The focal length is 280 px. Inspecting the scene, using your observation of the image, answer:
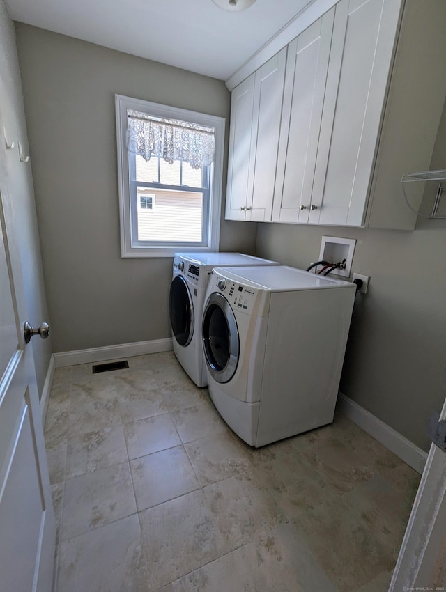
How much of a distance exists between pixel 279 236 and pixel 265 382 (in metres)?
1.47

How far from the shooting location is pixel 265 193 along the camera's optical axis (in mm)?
2055

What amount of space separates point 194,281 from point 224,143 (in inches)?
56.1

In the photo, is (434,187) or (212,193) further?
(212,193)

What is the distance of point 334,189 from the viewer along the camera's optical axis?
1495 millimetres

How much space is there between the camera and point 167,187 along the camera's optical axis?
8.08 ft

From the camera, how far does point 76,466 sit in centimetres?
144

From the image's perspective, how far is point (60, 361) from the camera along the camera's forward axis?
2348 mm

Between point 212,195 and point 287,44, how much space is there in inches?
47.1

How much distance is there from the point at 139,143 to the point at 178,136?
338 mm

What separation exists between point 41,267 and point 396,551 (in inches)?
103

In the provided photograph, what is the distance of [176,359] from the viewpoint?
2.59 meters

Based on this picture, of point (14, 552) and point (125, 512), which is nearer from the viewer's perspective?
point (14, 552)

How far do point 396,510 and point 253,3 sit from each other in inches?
103

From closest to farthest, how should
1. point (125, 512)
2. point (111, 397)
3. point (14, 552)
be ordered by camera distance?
1. point (14, 552)
2. point (125, 512)
3. point (111, 397)

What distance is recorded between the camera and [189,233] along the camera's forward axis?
105 inches

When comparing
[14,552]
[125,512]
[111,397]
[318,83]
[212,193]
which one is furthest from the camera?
[212,193]

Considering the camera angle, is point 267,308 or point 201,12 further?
point 201,12

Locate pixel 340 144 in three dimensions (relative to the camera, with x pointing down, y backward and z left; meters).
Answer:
(-0.79, -1.44, -0.61)

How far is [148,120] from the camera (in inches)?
86.8

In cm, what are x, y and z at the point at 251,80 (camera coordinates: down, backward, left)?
(-166, -213, -22)

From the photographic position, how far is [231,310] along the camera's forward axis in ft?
5.04

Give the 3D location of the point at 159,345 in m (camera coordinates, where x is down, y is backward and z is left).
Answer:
(0.49, -2.70, 0.62)
